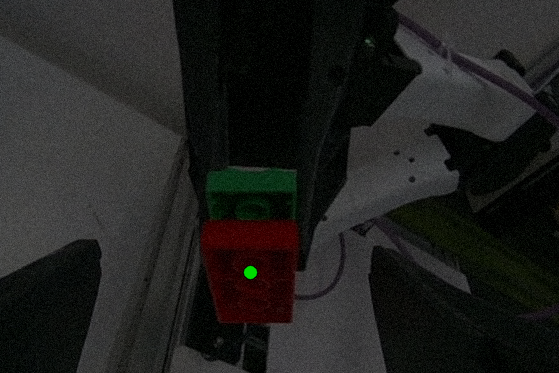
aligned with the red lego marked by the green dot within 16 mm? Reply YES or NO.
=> NO
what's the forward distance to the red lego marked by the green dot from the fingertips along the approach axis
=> Approx. 12 mm
